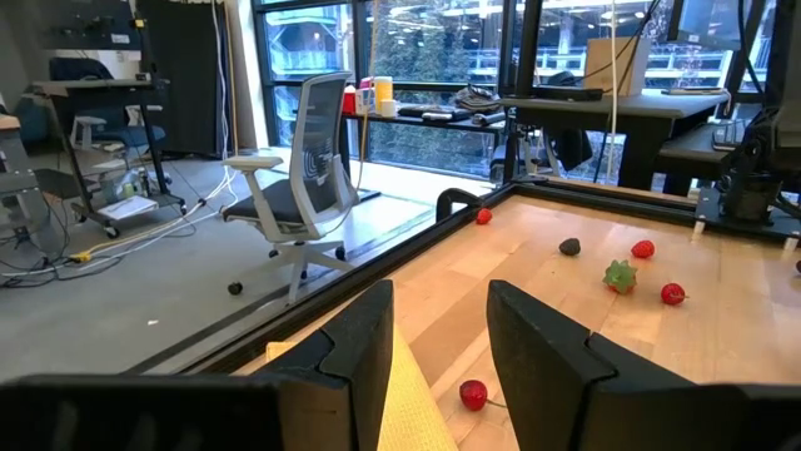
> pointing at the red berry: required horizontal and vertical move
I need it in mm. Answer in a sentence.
The in-plane displacement between the gripper axis and the red berry amounts to 43mm right and 172mm down.
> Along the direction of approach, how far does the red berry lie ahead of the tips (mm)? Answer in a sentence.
The approach depth from the fingertips to the red berry is about 153mm.
